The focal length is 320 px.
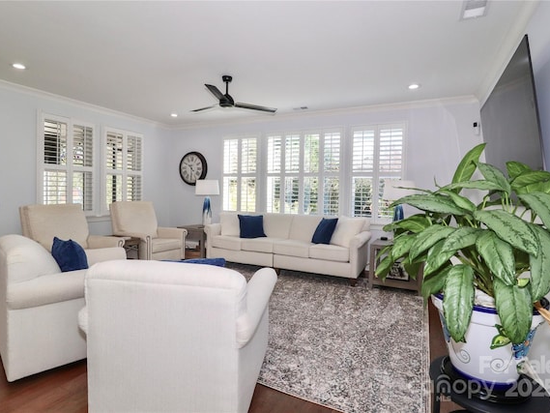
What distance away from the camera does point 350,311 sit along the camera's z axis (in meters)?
3.32

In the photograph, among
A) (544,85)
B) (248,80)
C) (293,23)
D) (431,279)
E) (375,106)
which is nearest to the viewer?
(431,279)

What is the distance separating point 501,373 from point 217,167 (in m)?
5.77

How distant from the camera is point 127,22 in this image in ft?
8.57

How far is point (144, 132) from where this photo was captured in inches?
243

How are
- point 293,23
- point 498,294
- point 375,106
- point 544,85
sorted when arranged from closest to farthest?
point 498,294 < point 544,85 < point 293,23 < point 375,106

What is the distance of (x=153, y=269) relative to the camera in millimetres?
1421

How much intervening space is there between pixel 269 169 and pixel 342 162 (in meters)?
1.36

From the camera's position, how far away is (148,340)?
144cm

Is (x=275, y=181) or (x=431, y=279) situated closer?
(x=431, y=279)

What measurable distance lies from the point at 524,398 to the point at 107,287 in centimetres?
169

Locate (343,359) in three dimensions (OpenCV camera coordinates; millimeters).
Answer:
(507, 1130, 2363)

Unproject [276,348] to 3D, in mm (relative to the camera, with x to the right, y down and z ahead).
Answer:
(14, 1116, 2499)

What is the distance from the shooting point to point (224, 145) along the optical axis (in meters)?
6.27

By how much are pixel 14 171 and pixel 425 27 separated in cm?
518

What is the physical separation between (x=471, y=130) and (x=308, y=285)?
3.13 m

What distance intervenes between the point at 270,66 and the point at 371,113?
7.35ft

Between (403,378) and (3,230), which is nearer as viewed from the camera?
(403,378)

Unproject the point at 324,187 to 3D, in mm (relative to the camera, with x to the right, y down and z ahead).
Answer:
(836, -329, 5417)

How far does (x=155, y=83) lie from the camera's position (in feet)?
13.4

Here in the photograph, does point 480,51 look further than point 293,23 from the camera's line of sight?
Yes

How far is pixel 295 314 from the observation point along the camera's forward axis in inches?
126

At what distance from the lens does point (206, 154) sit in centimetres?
646
